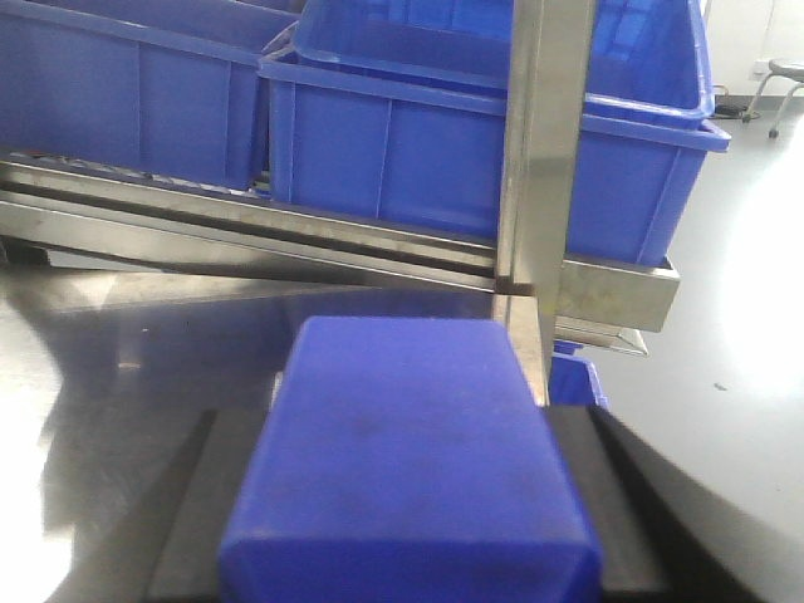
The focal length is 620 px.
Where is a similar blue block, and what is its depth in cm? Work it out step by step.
Pixel: (408, 480)
Opposite edges: (251, 460), (560, 460)
Apparent size = 560 - 251 = 309 px
Real size ≈ 4.1 cm
Distance = focal length * real size / apparent size = 620 * 4.1 / 309 = 8.2 cm
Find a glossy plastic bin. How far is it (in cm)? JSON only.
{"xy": [138, 84], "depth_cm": 68.3}
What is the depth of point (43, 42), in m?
0.666
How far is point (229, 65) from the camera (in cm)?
66.8
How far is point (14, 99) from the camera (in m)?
0.699
